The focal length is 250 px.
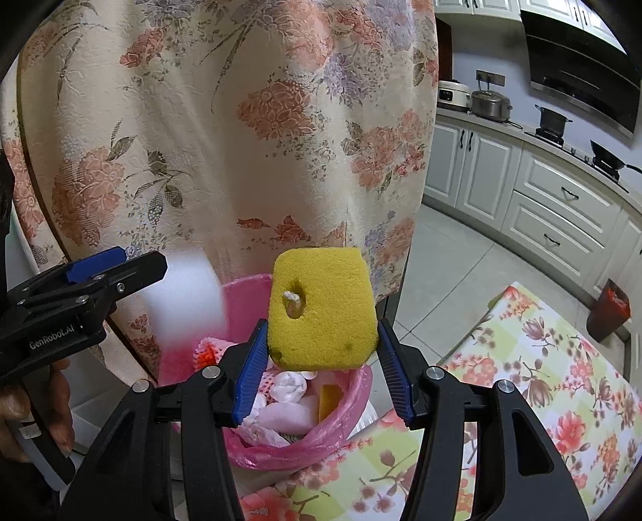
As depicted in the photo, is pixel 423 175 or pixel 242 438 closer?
pixel 242 438

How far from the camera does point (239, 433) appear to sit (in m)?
0.275

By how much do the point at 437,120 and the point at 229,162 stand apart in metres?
1.657

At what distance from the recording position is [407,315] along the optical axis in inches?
42.40

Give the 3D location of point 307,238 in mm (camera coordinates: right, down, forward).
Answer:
(-21, -36, 329)

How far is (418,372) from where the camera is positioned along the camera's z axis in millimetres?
75

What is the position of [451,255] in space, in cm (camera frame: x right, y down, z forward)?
(77.9, -5.7, 135.4)

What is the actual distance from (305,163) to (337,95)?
0.359 feet

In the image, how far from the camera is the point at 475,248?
1384 mm

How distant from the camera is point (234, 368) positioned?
0.255ft

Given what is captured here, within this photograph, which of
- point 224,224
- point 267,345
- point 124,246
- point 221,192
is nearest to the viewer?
point 267,345

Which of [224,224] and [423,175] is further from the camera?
[423,175]

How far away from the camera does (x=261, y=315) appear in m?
0.363

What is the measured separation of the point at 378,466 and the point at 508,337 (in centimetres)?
26.8

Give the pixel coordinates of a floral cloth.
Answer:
[541,384]

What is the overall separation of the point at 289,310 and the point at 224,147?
0.711 feet

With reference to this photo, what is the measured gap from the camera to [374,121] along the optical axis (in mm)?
323

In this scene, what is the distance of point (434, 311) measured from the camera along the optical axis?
1.072 meters

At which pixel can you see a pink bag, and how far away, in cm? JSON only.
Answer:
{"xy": [349, 405], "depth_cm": 18.9}
